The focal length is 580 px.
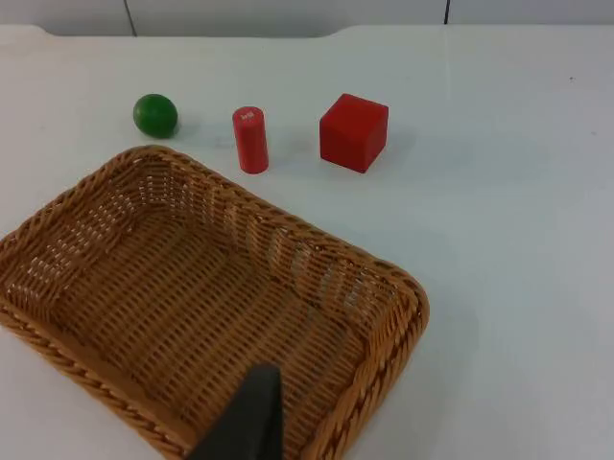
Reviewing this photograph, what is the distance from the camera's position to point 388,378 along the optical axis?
14.07 inches

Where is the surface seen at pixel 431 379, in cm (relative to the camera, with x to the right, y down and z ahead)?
(8.9, 9.4, 41.8)

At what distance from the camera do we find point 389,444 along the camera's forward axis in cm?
38.9

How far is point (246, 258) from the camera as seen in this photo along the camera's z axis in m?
0.48

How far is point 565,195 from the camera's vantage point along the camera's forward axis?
1.743ft

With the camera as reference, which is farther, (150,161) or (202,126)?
(202,126)

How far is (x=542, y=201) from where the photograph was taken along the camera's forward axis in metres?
0.53

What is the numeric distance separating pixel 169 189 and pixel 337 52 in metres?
0.31

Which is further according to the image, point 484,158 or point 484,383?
point 484,158

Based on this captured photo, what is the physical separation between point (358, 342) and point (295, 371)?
0.05 metres

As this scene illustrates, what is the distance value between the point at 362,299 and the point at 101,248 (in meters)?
0.22

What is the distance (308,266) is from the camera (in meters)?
0.44

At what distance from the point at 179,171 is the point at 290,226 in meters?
0.12

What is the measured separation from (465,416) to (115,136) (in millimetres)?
444

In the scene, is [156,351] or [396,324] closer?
[396,324]

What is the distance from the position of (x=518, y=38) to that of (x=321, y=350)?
0.49 meters

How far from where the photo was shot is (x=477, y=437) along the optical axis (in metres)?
0.39

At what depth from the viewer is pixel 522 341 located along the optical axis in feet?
1.43

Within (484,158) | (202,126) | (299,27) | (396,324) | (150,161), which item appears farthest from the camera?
(299,27)

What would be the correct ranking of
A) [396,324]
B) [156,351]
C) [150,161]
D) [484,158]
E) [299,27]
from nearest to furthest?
[396,324] < [156,351] < [150,161] < [484,158] < [299,27]

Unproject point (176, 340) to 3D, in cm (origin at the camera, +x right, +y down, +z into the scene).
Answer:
(-9.7, 7.0, 43.7)

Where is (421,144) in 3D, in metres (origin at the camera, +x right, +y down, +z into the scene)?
(0.116, -0.103, 0.587)

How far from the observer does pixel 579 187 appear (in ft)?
1.76
